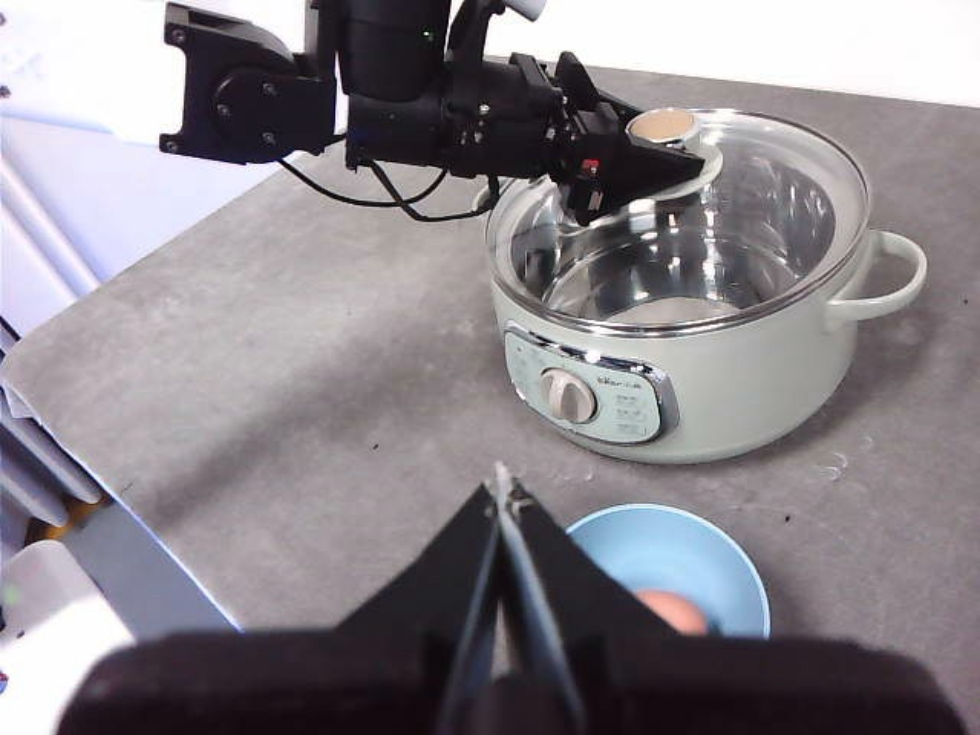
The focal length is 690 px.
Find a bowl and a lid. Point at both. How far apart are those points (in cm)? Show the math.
Bowl: pixel (613, 541), depth ~ 40.1 cm
Lid: pixel (752, 184), depth ~ 49.1 cm
Difference in the image plane ~ 25.7 cm
Depth difference = 49.1 - 40.1 = 9.0 cm
Distance = sqrt(difference in the image plane**2 + depth difference**2) = sqrt(25.7**2 + 9.0**2) = 27.2 cm
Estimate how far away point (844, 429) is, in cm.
46.1
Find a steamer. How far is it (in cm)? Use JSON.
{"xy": [689, 383], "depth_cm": 38.9}
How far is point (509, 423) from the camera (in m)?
0.531
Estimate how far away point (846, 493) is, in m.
0.429
